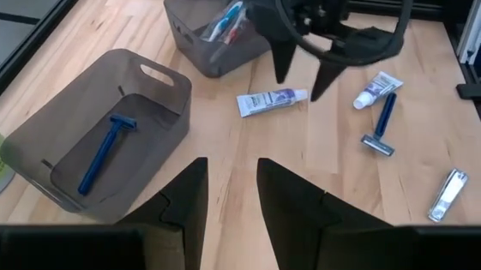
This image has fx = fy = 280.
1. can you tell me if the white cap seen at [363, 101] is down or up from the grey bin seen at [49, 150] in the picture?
up
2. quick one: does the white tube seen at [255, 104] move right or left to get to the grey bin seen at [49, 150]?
left
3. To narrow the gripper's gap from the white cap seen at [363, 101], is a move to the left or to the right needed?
right
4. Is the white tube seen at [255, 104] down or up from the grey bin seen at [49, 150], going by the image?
up
